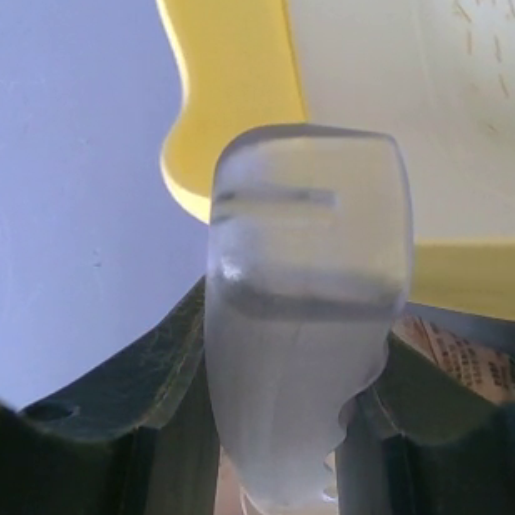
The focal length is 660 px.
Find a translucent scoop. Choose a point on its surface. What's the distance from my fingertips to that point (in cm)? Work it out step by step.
Where the fingertips would meet: pixel (278, 291), depth ≈ 14.9 cm
Translucent scoop: pixel (312, 242), depth ≈ 8.6 cm
Forward = object depth - fingertip depth = 8.6 - 14.9 = -6.3 cm
Right of the fingertips ≈ 0.6 cm
Down from the fingertips ≈ -1.4 cm
Straight-line distance = sqrt(forward^2 + right^2 + down^2) = sqrt((-6.3)^2 + 0.6^2 + (-1.4)^2) = 6.5 cm
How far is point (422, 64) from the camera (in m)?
0.34
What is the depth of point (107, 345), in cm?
71.8
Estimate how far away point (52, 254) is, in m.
0.68
